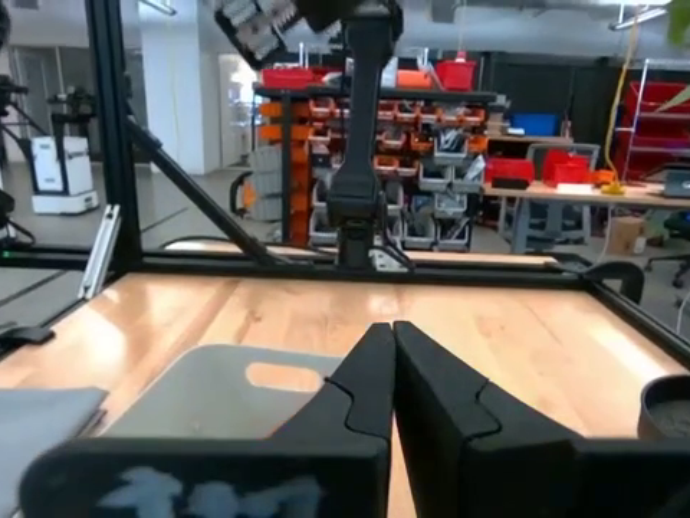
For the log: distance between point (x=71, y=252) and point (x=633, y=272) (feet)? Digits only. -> 2.8
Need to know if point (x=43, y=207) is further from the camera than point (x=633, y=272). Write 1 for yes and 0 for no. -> 1
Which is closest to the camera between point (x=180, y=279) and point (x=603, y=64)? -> point (x=180, y=279)
